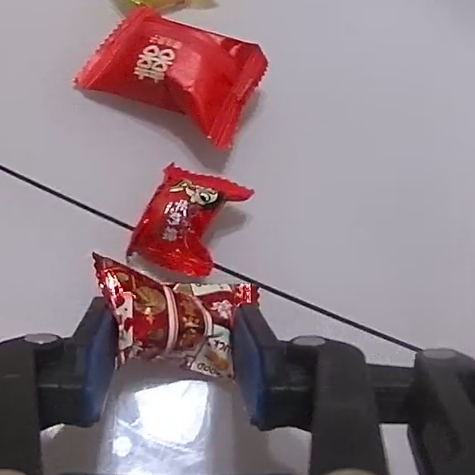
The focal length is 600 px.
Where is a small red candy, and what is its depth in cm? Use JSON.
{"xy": [189, 220], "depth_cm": 18.3}
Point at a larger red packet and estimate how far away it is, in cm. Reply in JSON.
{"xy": [173, 76], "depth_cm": 21.3}
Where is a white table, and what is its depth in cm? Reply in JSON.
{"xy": [393, 112], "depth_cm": 24.6}
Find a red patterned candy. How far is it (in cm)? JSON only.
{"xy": [173, 316], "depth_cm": 15.0}
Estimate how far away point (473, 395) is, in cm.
8.2
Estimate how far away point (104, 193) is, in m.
0.209
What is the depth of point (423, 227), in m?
0.211
